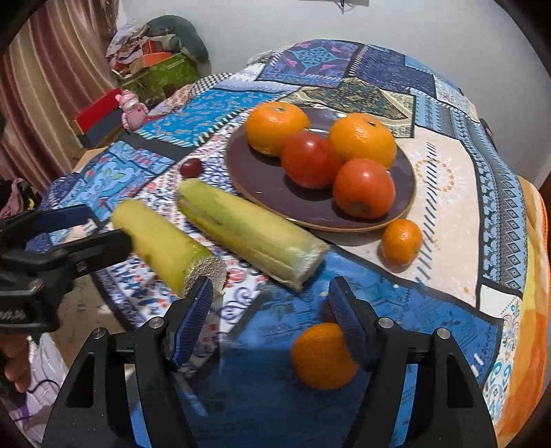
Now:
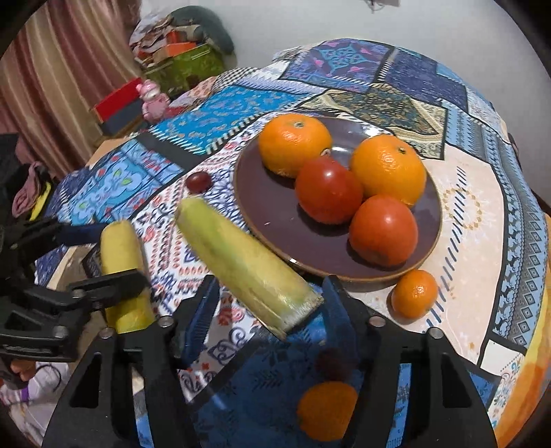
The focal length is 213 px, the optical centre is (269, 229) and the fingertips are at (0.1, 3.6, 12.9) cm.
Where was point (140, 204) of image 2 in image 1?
[135, 192]
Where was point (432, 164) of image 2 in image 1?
[403, 142]
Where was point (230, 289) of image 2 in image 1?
[237, 251]
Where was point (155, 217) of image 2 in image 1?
[151, 201]
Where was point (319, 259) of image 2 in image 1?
[310, 217]
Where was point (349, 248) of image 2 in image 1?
[334, 207]
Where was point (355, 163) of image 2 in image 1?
[332, 137]
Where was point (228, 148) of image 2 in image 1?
[215, 140]
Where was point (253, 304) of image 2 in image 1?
[262, 260]
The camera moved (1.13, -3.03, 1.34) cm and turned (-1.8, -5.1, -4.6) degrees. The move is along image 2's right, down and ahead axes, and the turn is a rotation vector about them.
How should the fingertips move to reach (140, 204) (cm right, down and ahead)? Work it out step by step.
Match in image 1: (135, 192)
Lens distortion: too large to triangulate
Depth by eye ≈ 19.2 cm
Right of the camera ≈ -13.4 cm
Down from the camera ≈ -2.6 cm
From the fingertips = (right, down, depth) - fingertips = (-13.4, -2.6, 19.2) - (0.1, 3.6, 12.9) = (-13.5, -6.2, 6.3) cm
Would the fingertips close on that exact spot? no
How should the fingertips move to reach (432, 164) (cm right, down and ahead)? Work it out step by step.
Match in image 1: (403, 142)
Lens distortion: too large to triangulate
Depth by eye ≈ 19.6 cm
Right of the camera ≈ 20.0 cm
Down from the camera ≈ -8.0 cm
From the fingertips = (right, down, depth) - fingertips = (20.0, -8.0, 19.6) - (0.1, 3.6, 12.9) = (19.9, -11.6, 6.7) cm
Would the fingertips close on that exact spot? no
